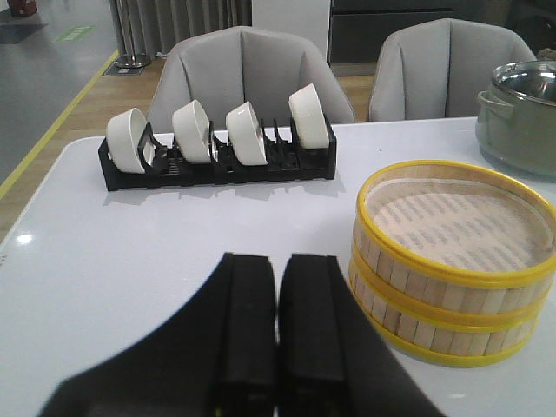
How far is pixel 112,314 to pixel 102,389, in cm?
About 50.5 cm.
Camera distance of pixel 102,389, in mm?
Estimated at 63 mm.
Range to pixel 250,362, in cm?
The depth is 7.5 cm.
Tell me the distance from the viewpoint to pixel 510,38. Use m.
Maybe 1.129 m.
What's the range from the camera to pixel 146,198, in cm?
It's 72.9 cm away.
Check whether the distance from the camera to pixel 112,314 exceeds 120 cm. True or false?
False.
